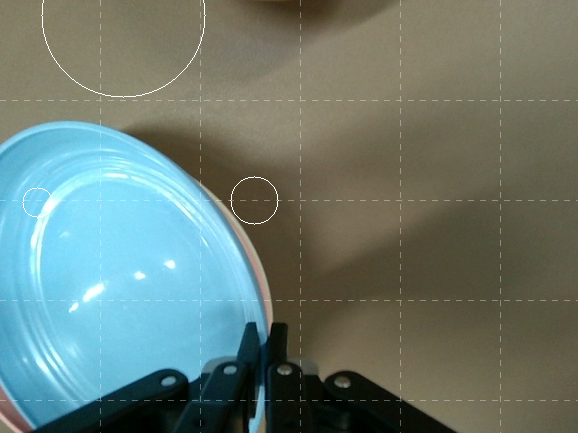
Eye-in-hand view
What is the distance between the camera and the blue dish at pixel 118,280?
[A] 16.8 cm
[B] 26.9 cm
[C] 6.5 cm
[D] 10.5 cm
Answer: A
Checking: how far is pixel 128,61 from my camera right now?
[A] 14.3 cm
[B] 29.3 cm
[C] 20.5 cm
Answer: C
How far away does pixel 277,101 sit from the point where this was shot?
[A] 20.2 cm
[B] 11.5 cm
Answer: A
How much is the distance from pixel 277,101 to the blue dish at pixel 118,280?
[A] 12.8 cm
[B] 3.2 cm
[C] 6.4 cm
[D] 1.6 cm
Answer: A
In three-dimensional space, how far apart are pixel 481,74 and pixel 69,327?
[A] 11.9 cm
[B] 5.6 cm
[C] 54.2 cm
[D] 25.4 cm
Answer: D
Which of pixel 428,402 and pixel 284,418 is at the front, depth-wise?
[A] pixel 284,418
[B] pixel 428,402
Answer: A
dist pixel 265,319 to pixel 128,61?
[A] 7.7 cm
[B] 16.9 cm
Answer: B
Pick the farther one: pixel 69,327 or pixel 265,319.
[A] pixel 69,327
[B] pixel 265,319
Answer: A
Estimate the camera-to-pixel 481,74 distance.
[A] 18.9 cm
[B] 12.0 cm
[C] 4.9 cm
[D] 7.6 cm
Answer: A
